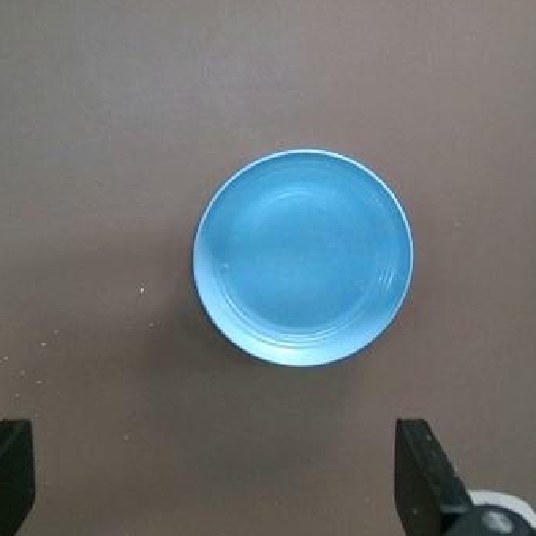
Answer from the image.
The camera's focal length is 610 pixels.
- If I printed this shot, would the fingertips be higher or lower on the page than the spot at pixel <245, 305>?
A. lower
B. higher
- A
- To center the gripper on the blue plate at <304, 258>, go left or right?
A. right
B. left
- A
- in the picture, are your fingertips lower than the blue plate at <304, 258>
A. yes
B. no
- A
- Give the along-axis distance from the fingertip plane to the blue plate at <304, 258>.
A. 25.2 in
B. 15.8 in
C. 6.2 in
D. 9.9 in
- B
